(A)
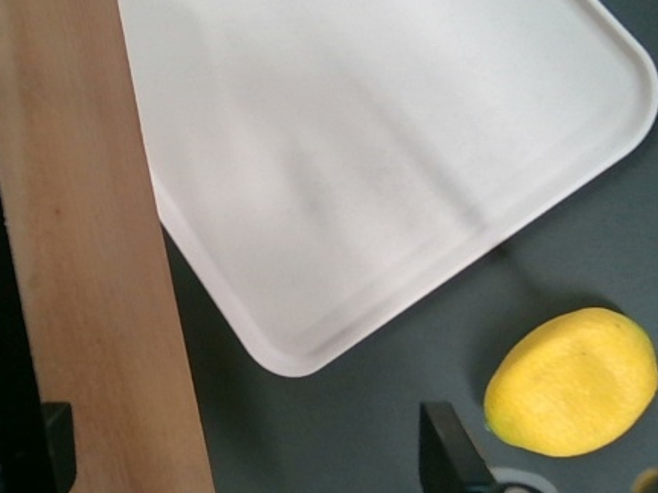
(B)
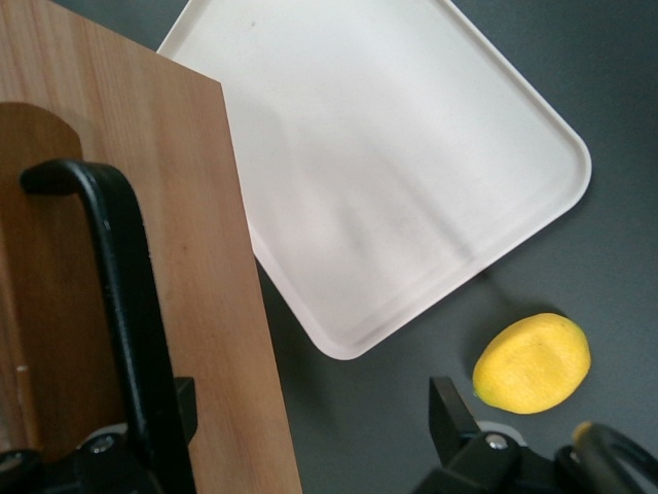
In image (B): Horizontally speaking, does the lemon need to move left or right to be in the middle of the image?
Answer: left
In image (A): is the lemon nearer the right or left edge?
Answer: right
